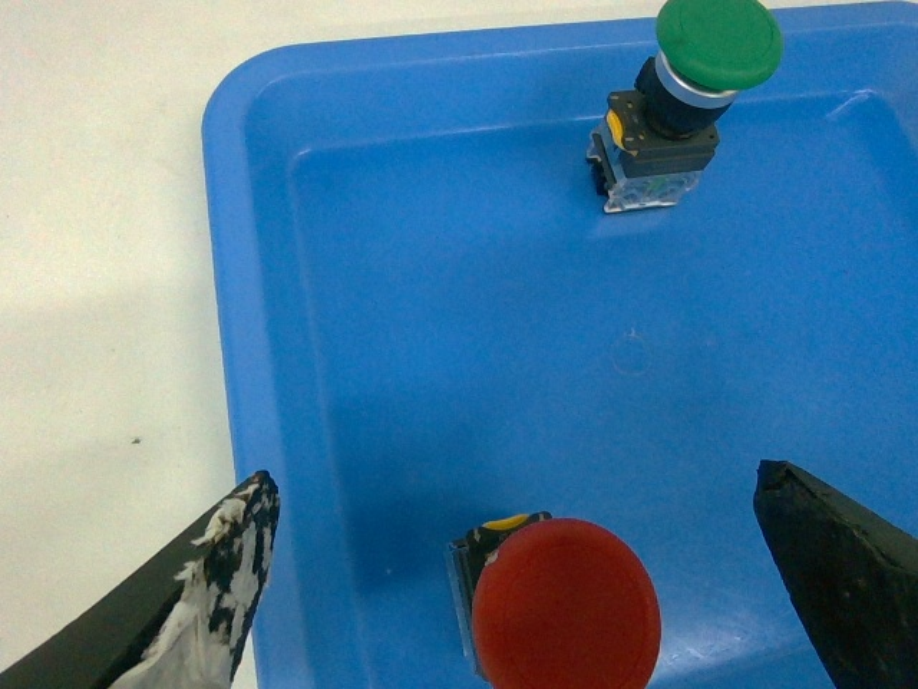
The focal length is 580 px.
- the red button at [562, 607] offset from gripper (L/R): Right: 1 cm.
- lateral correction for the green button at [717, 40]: Right: 7 cm.
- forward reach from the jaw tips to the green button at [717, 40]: 12 cm.
